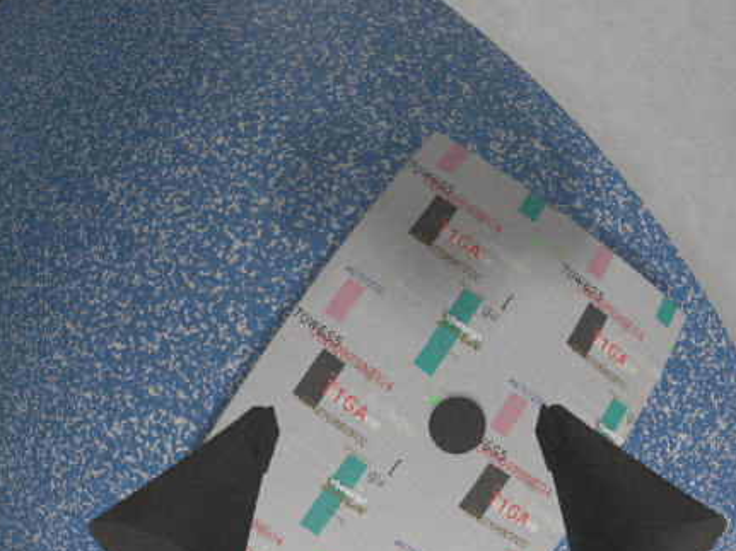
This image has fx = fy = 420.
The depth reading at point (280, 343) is 7 inches.
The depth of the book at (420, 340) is 7 inches.
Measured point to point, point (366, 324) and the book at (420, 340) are 1 inch apart.
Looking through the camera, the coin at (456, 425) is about 7 inches away.
